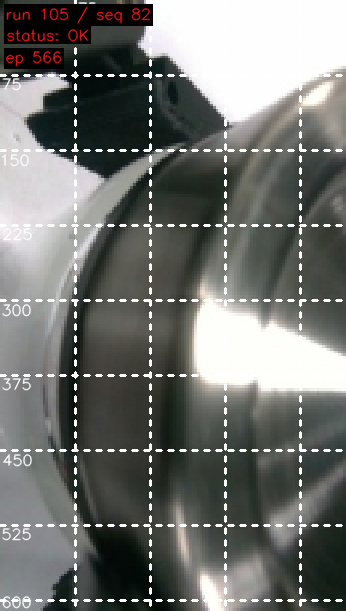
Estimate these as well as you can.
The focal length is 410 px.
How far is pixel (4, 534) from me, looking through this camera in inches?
6.7 in

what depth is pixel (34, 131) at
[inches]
3.4 in

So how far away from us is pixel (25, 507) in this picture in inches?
6.9 in

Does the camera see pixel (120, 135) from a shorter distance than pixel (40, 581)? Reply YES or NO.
YES

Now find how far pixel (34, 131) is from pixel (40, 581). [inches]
7.4 in

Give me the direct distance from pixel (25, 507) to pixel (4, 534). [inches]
0.5 in

